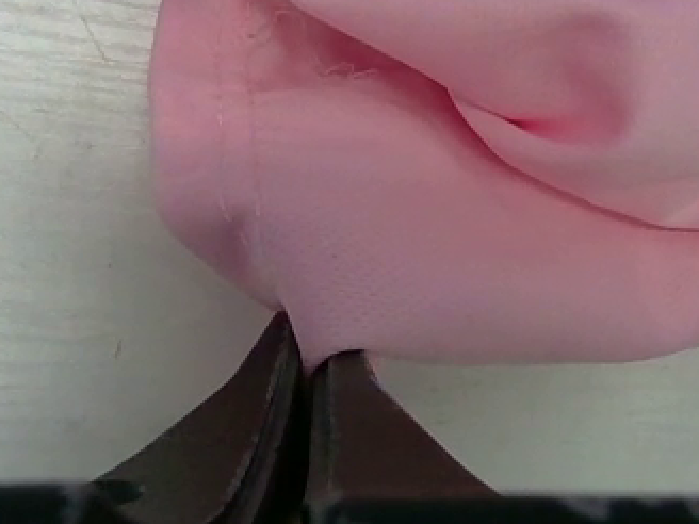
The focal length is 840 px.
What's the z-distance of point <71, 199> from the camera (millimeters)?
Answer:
Around 172 mm
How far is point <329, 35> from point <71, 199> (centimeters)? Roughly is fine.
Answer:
Around 6 cm
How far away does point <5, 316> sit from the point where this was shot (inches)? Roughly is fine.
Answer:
Around 7 in
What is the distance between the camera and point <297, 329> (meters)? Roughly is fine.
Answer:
Around 0.13 m
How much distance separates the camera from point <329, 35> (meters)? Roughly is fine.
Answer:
Around 0.16 m
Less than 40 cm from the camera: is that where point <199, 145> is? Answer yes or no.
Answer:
Yes
